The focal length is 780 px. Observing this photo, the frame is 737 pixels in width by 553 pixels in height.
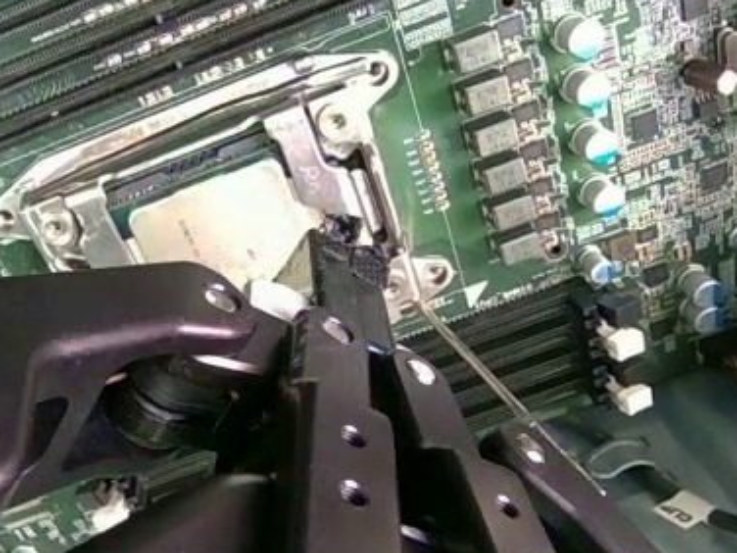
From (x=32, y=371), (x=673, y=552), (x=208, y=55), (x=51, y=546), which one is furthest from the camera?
(x=51, y=546)

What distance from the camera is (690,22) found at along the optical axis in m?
0.190

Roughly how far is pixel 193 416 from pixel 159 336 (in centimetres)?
1.6

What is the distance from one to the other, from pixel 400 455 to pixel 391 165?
0.096m

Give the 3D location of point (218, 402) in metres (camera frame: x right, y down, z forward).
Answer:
(-0.022, 0.019, 0.112)

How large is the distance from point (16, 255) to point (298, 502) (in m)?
0.134

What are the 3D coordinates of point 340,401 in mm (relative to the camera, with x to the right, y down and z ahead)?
(-4, 16, 102)

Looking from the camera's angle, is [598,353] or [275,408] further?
[598,353]

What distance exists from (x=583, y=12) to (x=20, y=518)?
206 millimetres

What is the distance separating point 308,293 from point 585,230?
0.094m

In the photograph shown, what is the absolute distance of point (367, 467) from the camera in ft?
0.294

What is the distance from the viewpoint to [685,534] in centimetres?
20.2

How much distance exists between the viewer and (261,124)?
17.6 centimetres

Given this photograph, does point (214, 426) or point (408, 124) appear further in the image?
point (408, 124)

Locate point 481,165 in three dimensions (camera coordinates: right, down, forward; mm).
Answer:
(26, -26, 192)

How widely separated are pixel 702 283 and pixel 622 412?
0.047 meters

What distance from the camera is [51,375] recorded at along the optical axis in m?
0.086

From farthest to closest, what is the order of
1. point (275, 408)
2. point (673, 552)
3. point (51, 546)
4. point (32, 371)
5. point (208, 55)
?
point (51, 546) → point (673, 552) → point (208, 55) → point (275, 408) → point (32, 371)

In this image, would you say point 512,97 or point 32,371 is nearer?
point 32,371

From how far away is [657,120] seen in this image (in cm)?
20.0

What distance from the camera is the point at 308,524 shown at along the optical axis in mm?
75

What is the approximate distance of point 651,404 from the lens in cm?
23.9

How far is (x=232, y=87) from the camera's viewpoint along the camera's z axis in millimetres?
174
